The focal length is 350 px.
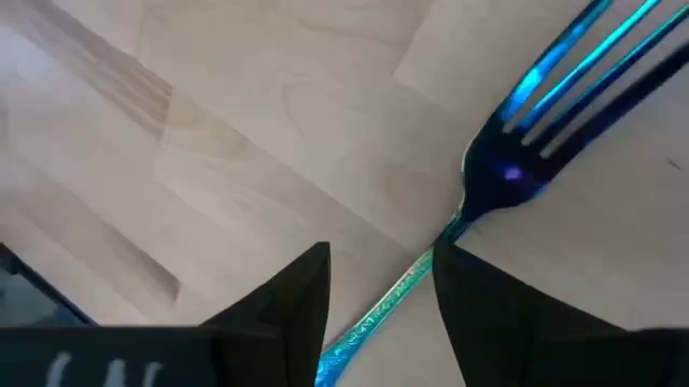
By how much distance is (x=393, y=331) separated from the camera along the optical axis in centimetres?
14.2

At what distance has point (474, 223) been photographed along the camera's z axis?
0.113m

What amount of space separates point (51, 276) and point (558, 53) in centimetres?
32.5

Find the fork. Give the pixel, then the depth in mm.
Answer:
(506, 161), 100 mm

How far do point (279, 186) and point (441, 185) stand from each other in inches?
2.50

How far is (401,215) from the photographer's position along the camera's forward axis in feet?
0.402

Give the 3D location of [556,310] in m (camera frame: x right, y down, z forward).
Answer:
(0.038, 0.021, 0.063)

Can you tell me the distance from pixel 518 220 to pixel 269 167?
0.299ft

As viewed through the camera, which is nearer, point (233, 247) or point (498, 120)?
point (498, 120)

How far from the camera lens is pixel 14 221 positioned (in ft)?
0.790

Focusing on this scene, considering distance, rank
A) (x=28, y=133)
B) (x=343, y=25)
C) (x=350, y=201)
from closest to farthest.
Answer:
(x=343, y=25), (x=350, y=201), (x=28, y=133)

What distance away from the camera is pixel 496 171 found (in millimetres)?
102

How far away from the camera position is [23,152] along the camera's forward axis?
8.11 inches

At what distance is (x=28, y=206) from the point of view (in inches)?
8.91

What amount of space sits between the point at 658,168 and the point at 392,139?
71mm

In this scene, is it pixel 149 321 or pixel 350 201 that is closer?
pixel 350 201

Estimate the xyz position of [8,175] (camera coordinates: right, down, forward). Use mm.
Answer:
(-218, -12, 222)

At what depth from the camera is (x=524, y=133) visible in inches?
3.78
